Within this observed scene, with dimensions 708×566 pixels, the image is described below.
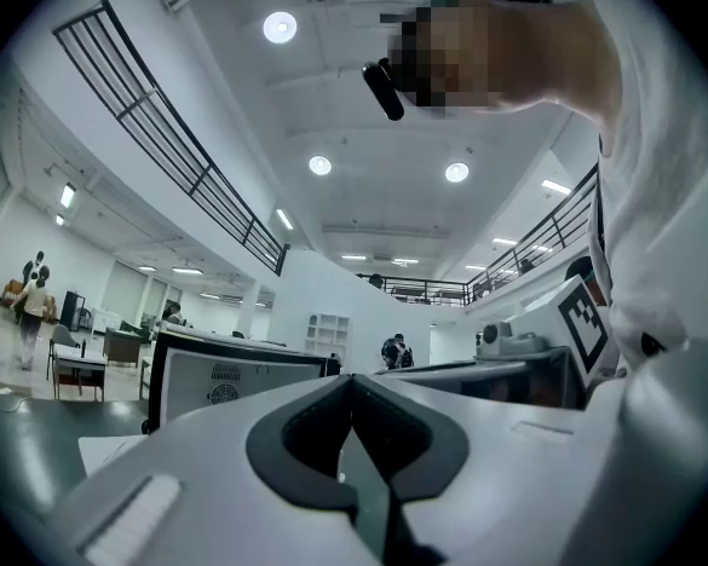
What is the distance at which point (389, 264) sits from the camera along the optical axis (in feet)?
30.022

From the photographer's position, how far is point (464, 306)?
567.6 cm

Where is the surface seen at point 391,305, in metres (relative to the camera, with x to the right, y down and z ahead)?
(0.903, 0.538, 4.335)

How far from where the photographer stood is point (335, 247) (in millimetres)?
8442

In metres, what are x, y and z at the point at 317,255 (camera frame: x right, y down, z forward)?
(-1.005, -0.759, 4.983)

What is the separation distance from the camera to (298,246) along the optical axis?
7287mm

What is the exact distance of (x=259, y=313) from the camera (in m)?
6.052

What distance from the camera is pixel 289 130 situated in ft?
11.921

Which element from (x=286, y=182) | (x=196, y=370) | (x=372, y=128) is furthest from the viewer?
(x=286, y=182)

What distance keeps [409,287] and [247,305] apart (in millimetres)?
5240

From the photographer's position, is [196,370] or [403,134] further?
[403,134]

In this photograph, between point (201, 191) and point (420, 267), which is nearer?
point (201, 191)

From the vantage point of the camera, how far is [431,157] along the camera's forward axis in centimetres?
400.2

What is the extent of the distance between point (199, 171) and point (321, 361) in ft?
11.430

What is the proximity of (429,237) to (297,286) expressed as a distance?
17.693ft

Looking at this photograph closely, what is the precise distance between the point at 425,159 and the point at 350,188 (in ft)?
7.682

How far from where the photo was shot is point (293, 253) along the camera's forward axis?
16.704ft
